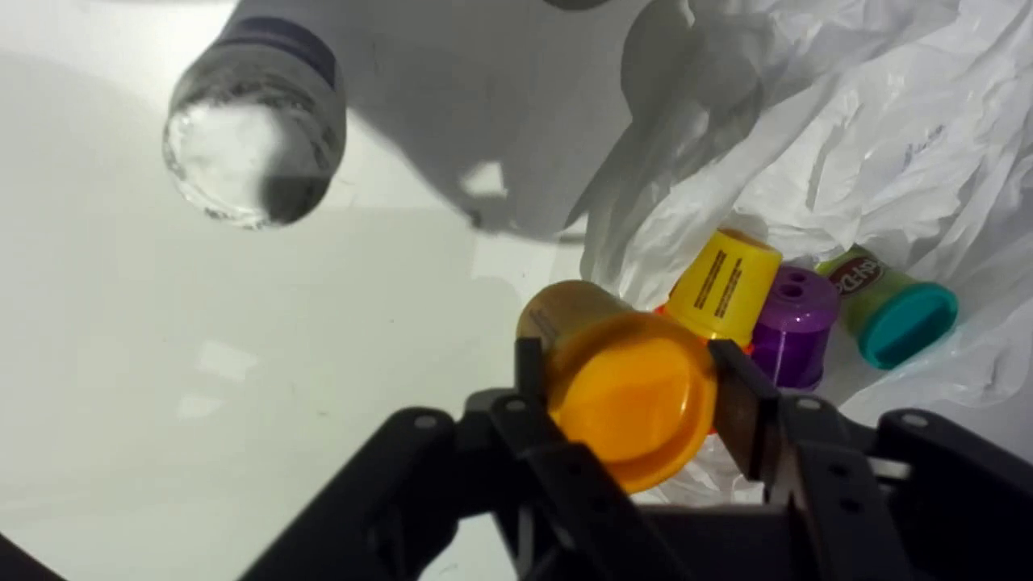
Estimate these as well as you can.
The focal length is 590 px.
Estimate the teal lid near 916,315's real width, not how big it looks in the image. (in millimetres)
Roughly 52 millimetres.
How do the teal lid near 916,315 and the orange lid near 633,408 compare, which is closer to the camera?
That's the orange lid.
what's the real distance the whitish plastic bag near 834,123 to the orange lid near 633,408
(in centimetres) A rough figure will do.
I'd say 20 centimetres.
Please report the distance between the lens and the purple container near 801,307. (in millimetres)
Maybe 293 millimetres.
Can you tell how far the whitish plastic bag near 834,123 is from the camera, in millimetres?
Estimated at 278 millimetres.
